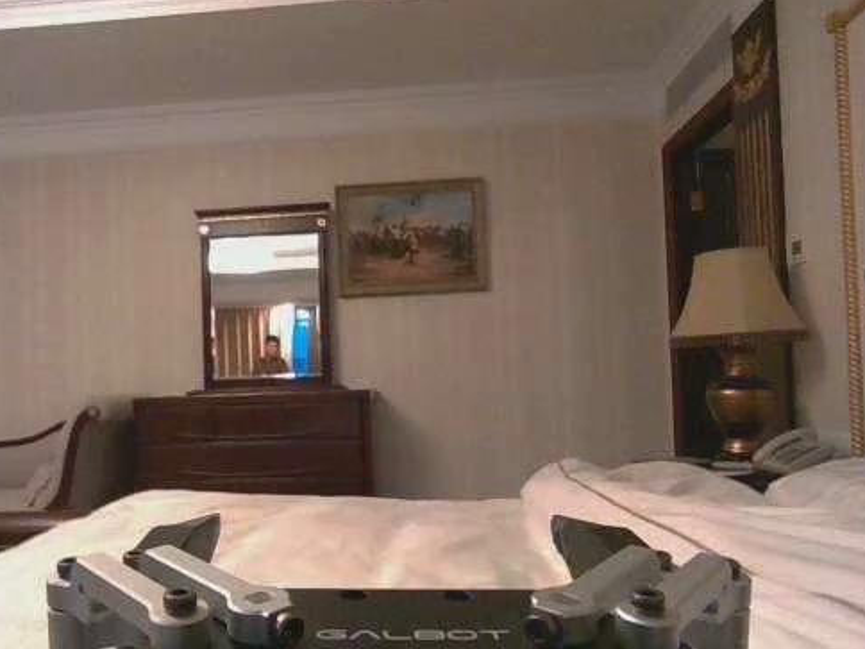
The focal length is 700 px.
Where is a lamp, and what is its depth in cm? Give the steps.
Pixel: (739, 308)
Opposite edges: (700, 254), (773, 411)
Apparent size = sqrt((773 - 700)**2 + (411 - 254)**2) = 173 px
True size ~ 55.5 cm
Depth = focal length * true size / apparent size = 700 * 55.5 / 173 = 224.6 cm
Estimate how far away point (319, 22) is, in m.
2.877
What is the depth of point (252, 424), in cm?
315.8
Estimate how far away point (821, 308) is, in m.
2.156
